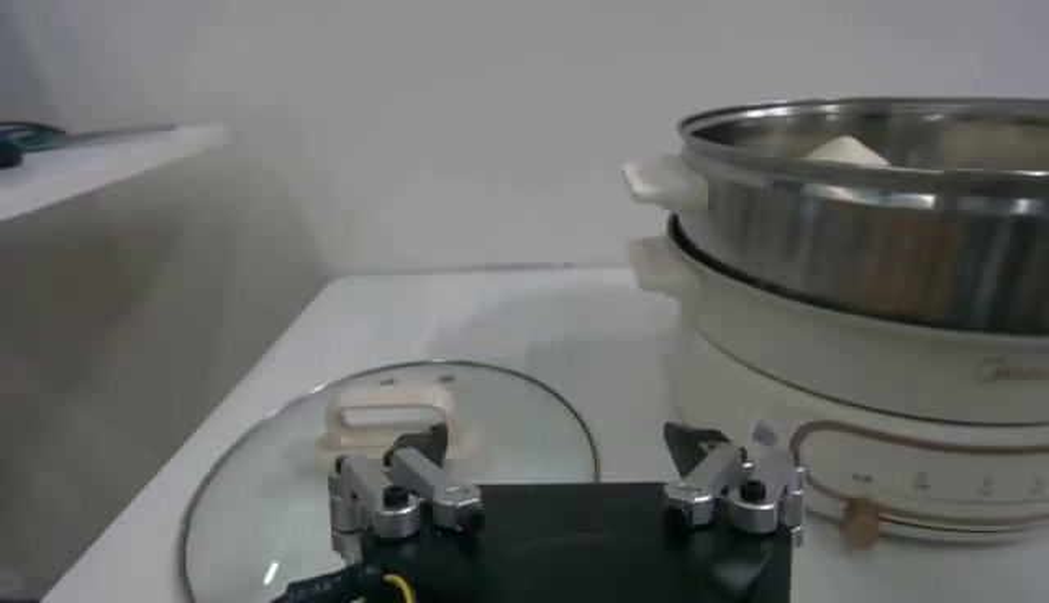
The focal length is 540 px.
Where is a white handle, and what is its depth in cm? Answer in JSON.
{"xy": [664, 185], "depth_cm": 33.2}
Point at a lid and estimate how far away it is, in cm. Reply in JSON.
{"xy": [256, 536], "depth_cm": 34.5}
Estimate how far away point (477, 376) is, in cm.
49.3
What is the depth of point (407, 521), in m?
0.15
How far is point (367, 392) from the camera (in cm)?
36.4
